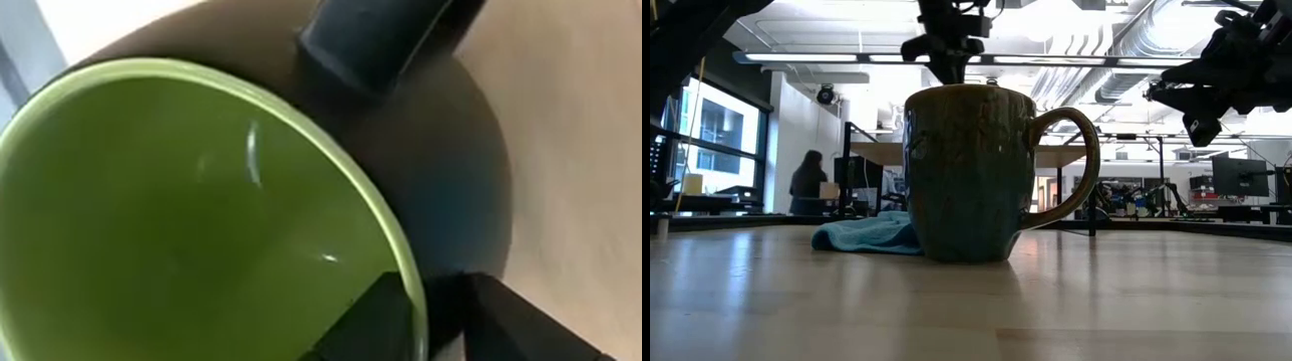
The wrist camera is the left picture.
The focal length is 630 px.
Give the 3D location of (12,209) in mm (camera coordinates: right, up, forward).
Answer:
(-53, -5, 115)

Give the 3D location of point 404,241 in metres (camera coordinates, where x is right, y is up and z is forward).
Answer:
(0.012, -0.009, 0.087)

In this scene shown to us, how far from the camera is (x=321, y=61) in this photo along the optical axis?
9.5 cm

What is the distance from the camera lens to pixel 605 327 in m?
0.184

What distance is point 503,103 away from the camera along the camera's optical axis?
7.25 inches

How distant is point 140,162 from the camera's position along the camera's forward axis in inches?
5.27

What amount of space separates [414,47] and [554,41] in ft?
0.313

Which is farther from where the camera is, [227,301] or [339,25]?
[227,301]

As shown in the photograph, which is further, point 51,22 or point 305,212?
point 51,22

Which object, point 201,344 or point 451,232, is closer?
point 451,232

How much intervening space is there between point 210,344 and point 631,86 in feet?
0.421

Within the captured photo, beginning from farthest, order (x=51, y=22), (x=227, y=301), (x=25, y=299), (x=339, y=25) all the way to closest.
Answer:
(x=51, y=22) → (x=227, y=301) → (x=25, y=299) → (x=339, y=25)

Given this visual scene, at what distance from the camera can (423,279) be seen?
9.0cm

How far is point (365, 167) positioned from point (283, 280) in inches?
2.80

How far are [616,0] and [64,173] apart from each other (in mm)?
141

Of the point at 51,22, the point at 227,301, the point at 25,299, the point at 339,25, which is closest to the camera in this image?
the point at 339,25

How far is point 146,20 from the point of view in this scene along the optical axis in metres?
0.239

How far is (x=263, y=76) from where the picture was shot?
0.088m

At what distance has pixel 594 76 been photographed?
17.0cm

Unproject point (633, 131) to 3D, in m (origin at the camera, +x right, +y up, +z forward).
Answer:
(0.088, 0.014, 0.168)

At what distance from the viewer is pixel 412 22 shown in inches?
3.64

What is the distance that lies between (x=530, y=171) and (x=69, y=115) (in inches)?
5.07

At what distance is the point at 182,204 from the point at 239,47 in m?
0.059
